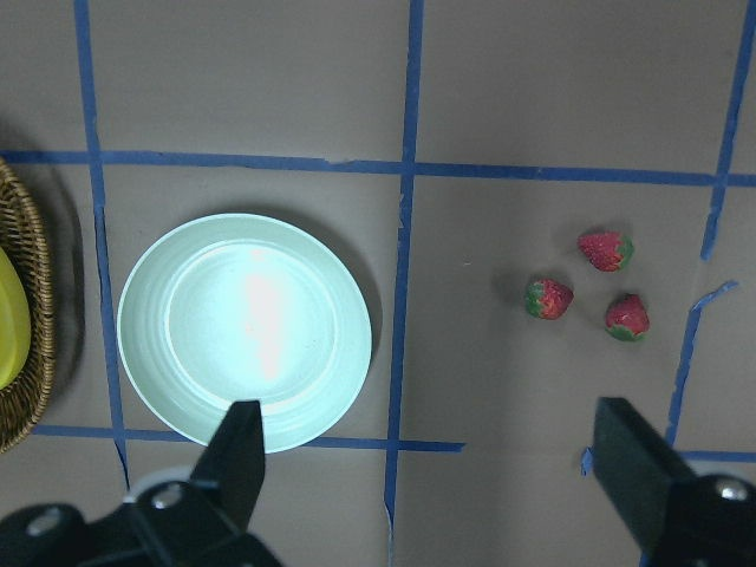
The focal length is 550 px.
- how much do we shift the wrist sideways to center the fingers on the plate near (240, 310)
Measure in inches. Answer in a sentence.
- In the left-right direction, the plate near (240, 310) is displaced from the claw by 5 inches left.
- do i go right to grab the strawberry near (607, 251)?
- yes
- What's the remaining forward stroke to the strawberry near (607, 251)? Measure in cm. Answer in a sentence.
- The strawberry near (607, 251) lies ahead of the gripper tips, along the gripper axis, by 26 centimetres.
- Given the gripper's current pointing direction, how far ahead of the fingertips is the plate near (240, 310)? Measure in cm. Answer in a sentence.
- Ignoring sideways offset, the plate near (240, 310) is ahead of the fingertips along the gripper's pointing direction by 28 centimetres.
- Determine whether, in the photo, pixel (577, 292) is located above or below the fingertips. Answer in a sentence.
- In the photo, pixel (577, 292) is above the fingertips.
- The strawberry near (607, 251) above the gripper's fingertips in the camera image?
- Yes.
